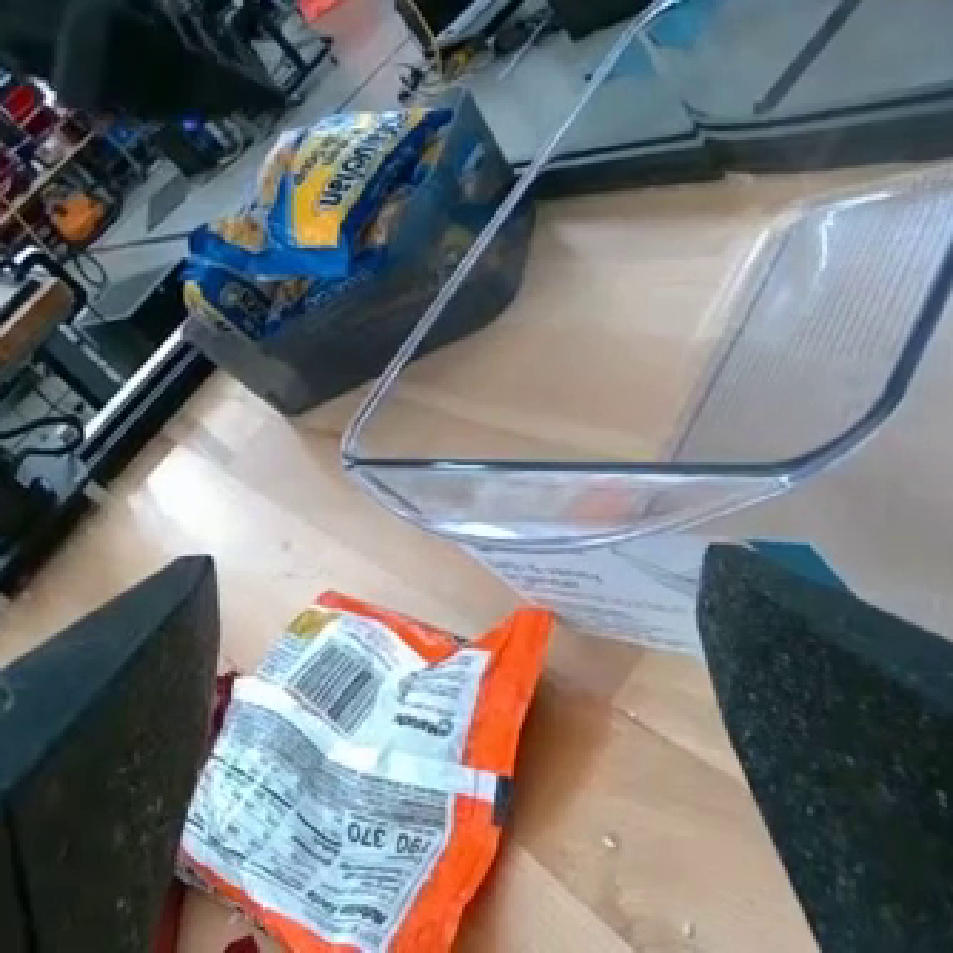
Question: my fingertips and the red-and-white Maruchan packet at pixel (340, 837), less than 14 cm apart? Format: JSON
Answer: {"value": false}

